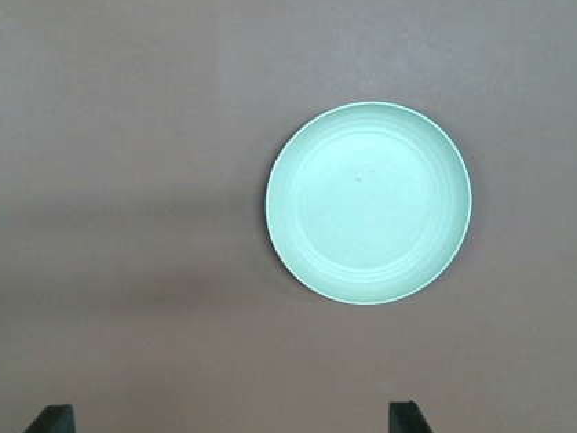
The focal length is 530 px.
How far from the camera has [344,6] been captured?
0.568 metres

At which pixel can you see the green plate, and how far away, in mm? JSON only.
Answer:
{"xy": [368, 202], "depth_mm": 599}

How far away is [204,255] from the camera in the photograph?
615mm

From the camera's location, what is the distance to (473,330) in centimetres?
63.0

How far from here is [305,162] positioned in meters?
0.589

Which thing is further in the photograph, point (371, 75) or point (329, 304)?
point (329, 304)

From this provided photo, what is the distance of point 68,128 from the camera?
589 millimetres

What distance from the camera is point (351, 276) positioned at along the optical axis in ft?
1.995

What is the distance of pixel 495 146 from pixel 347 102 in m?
0.169

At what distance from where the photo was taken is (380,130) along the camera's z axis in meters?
0.583

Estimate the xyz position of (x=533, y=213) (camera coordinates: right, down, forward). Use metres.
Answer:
(0.275, -0.004, 0.606)

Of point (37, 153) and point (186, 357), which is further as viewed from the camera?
point (186, 357)

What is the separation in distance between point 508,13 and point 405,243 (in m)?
0.268

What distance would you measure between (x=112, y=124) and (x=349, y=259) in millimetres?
306

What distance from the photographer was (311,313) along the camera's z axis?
627mm

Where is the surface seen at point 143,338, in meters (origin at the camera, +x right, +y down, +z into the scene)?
(-0.174, 0.146, 0.632)

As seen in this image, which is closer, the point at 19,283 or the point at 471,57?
the point at 471,57

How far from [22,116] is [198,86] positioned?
0.203 metres
